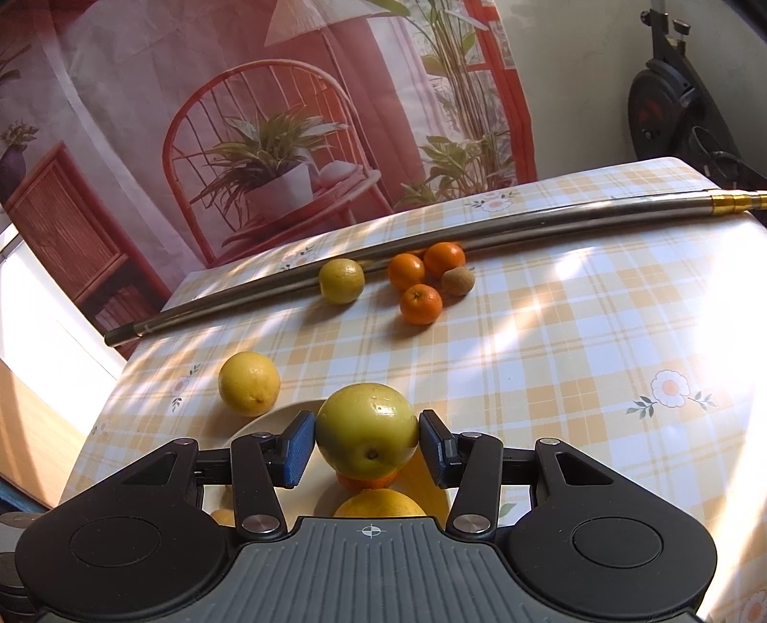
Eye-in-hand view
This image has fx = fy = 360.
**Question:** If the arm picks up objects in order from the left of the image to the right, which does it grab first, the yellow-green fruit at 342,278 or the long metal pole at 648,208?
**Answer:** the yellow-green fruit

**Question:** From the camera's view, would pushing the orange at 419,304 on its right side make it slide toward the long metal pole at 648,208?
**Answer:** no

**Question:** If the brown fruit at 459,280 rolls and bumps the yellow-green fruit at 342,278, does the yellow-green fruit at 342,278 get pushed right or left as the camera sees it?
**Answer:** left

